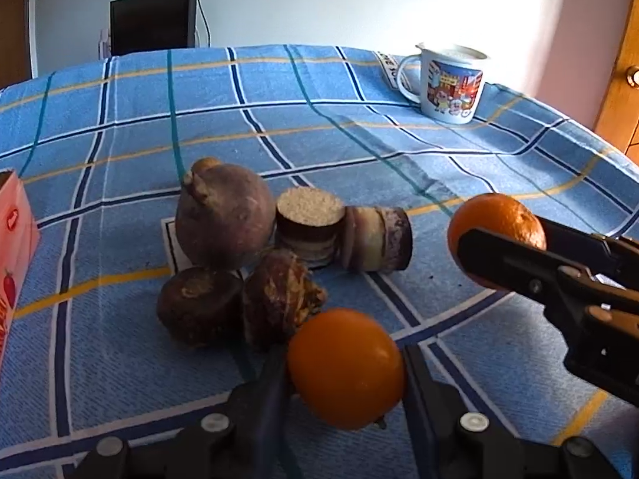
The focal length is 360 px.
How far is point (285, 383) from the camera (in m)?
0.102
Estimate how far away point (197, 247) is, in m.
0.147
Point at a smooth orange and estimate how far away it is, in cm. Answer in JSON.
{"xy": [346, 377], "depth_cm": 9.7}
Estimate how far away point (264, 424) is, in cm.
8.0
